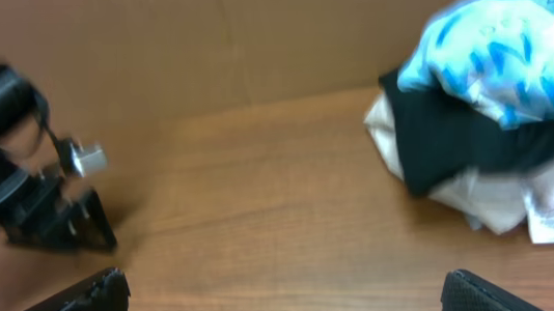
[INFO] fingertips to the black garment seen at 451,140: 29.0 cm
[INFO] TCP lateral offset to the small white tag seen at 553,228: Right 26.3 cm
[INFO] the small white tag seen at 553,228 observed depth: 32.8 cm
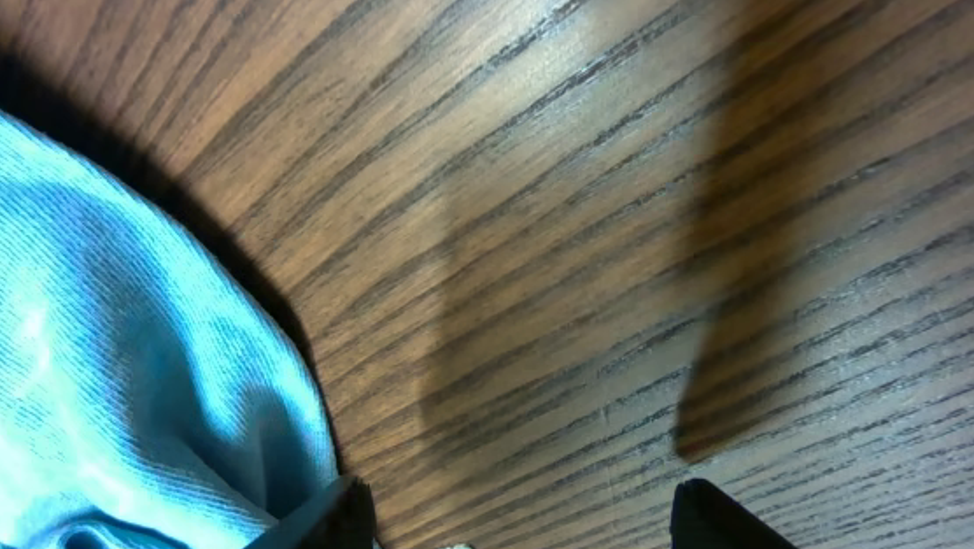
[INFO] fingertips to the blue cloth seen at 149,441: 6.5 cm
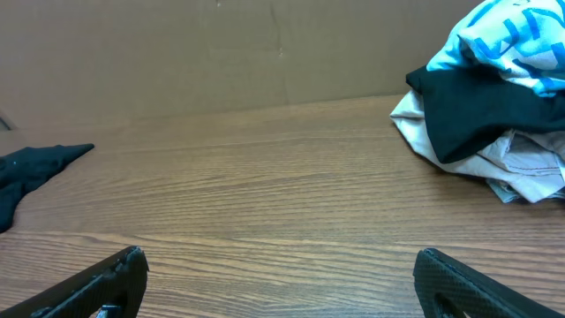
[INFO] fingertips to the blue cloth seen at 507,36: 32.9 cm
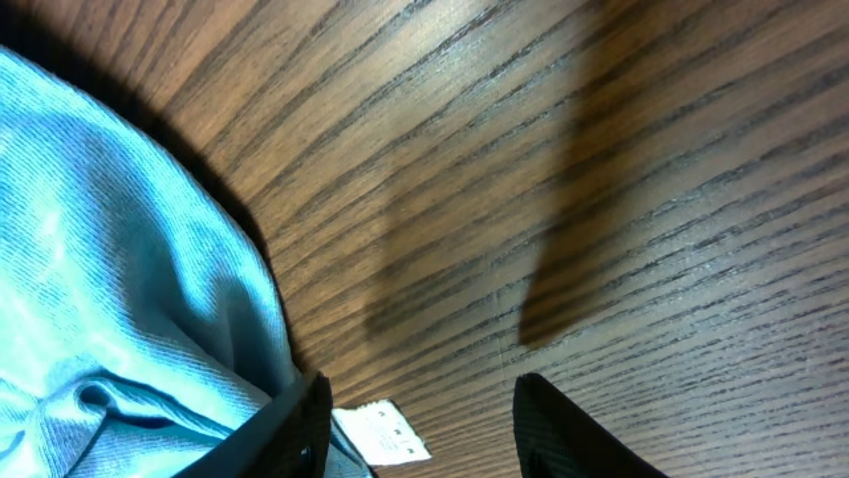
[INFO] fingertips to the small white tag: 4.8 cm
